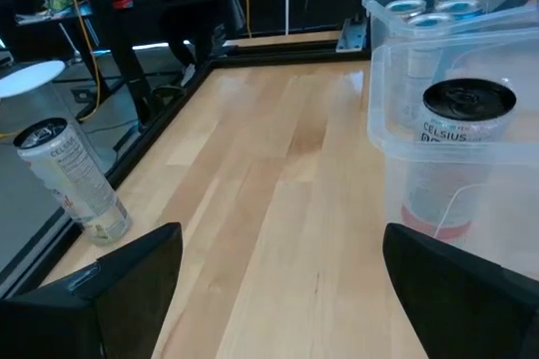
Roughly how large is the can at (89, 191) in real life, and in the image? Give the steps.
True size ≈ 16.0 cm
Endpoints: (33, 125), (124, 233)
Apparent size = sqrt((124 - 33)^2 + (233 - 125)^2) = 141 px
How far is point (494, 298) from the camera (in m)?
0.06
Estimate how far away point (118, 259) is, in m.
0.08
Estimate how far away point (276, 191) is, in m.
0.42
